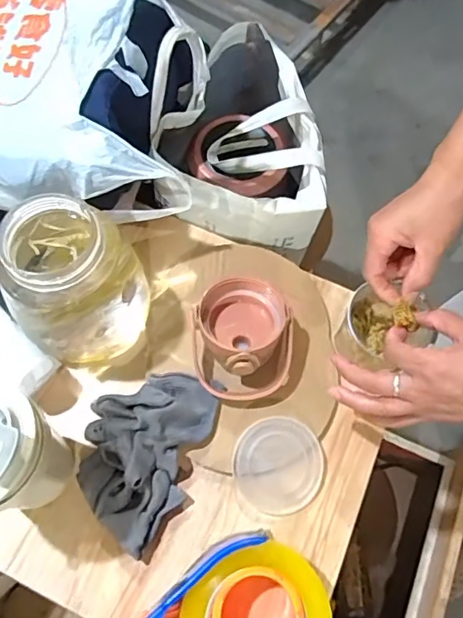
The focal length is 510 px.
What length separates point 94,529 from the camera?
48.9 cm

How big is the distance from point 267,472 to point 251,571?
9.0 centimetres

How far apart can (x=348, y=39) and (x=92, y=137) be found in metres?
1.332

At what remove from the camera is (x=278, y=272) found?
57.4 centimetres

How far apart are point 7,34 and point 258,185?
0.317 meters

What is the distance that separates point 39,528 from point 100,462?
0.080 meters

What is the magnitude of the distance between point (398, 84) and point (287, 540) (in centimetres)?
140.7

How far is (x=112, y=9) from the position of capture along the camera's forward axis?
0.504 metres

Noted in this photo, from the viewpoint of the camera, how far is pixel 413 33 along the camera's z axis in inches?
60.87

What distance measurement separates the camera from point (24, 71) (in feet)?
1.586

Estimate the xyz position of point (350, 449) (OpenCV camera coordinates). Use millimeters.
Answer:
(120, 137, 514)

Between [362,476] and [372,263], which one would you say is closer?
[372,263]

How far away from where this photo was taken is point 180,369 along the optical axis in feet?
1.745

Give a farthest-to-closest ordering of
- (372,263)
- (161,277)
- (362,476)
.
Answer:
1. (161,277)
2. (362,476)
3. (372,263)

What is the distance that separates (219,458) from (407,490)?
22.41 inches

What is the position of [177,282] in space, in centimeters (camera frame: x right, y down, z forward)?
(-5.9, -3.3, 57.2)

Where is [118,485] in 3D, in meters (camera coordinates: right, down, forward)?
(-0.103, 0.159, 0.481)

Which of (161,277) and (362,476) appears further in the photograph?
(161,277)

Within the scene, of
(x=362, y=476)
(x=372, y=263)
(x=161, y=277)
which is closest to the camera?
(x=372, y=263)

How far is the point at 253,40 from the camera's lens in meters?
0.660

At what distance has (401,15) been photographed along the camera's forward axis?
5.119 ft

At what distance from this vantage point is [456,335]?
415 millimetres
